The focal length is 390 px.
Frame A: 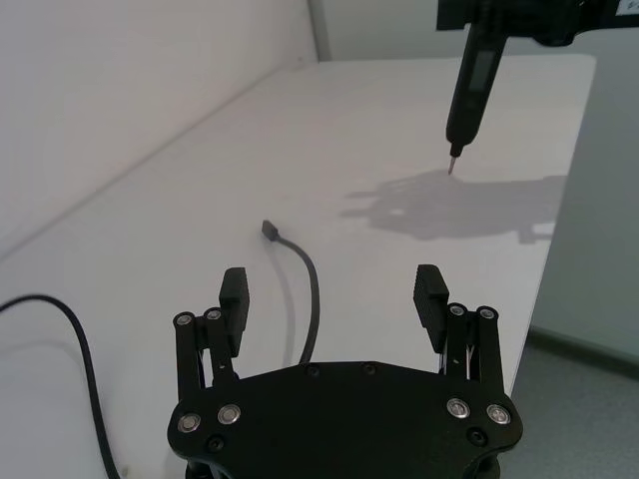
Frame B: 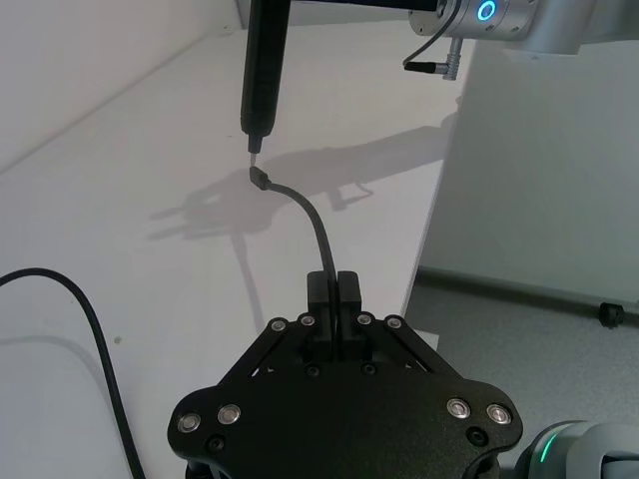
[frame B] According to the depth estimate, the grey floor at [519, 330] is 37.3 inches from the camera.
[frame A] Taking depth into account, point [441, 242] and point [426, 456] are 9.0 inches apart.
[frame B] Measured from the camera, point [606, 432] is 25.7 inches away.
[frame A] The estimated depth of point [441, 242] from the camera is 11.9 inches.
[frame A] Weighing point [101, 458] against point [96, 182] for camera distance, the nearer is point [101, 458].
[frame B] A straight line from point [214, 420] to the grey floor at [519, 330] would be 39.6 inches long.
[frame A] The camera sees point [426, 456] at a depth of 3.5 inches.
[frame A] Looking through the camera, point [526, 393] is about 33.0 inches away.
